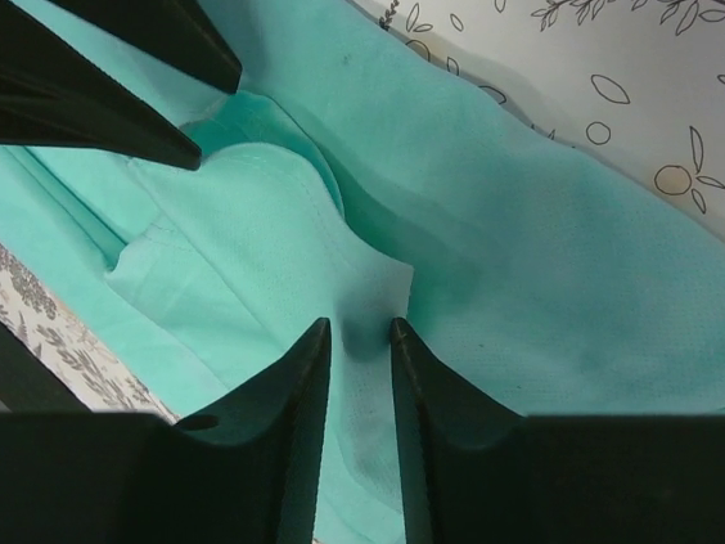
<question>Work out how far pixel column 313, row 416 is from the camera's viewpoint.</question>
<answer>9.8 cm</answer>
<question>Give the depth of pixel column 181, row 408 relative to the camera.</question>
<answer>28.9 cm</answer>
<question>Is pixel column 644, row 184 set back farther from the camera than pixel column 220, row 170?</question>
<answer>no</answer>
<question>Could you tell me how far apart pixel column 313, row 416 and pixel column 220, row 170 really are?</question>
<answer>10.0 cm</answer>
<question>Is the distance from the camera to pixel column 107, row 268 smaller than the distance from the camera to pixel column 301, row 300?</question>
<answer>no</answer>
